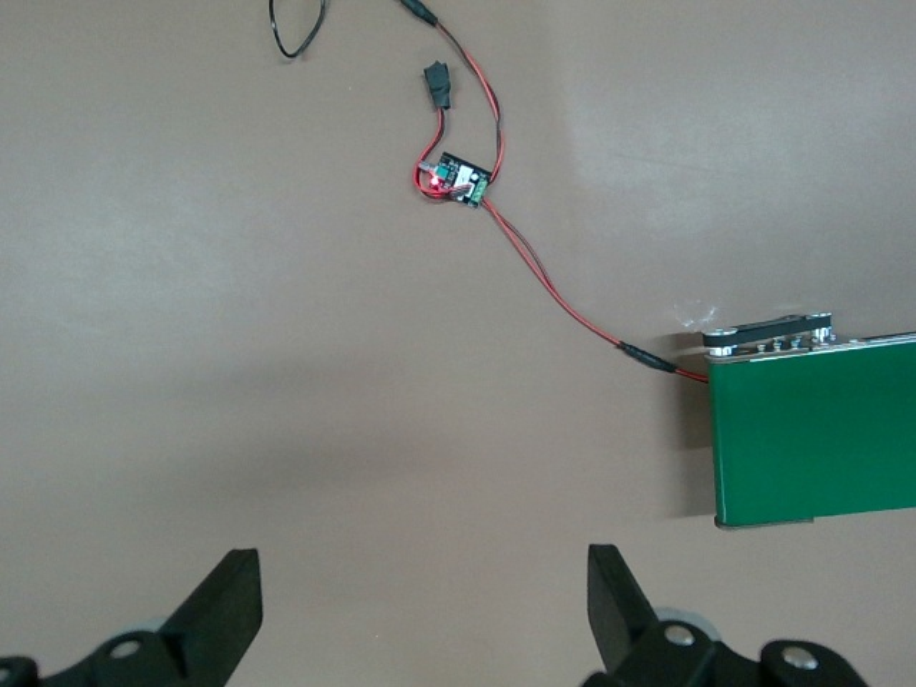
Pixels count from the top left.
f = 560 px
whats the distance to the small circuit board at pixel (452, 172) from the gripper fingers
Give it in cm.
~41.0cm

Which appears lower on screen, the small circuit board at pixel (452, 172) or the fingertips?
the fingertips

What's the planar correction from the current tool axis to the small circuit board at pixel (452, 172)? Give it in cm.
0.1cm to the right, then 19.4cm up

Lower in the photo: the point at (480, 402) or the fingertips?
the fingertips

